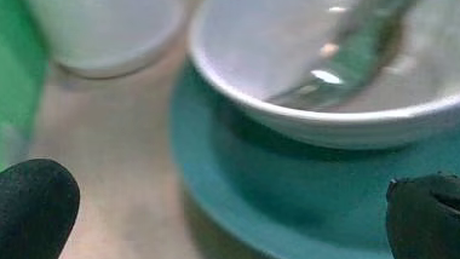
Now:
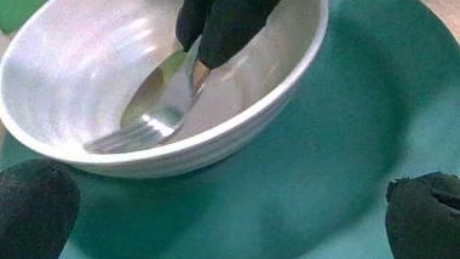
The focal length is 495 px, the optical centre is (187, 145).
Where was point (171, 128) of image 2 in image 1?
[344, 95]
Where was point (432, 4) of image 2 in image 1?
out of view
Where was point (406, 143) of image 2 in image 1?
out of view
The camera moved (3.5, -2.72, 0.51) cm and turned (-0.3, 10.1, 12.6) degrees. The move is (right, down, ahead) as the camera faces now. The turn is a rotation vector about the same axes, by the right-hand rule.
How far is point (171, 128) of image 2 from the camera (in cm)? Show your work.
Same point in image 1: (344, 95)
Lens distortion: small
With the camera's turn undone = (344, 95) rotated by (0.3, -10.1, -12.6) degrees = (239, 72)
Disparity in x = 239 − 171 = 68 px
Pixels from centre = 239 − 187 = 52 px
Depth = (focal length × move right − pixels from centre × move ahead) / disparity = (495 × 3.5 − 52 × 0.51) / 68 = (1732.5 − 26.52) / 68 = 1705.98 / 68 = 25.1 cm
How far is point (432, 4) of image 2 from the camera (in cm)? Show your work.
Same point in image 1: out of view, so can't triangulate
Depth by eye ≈ 27.6 cm
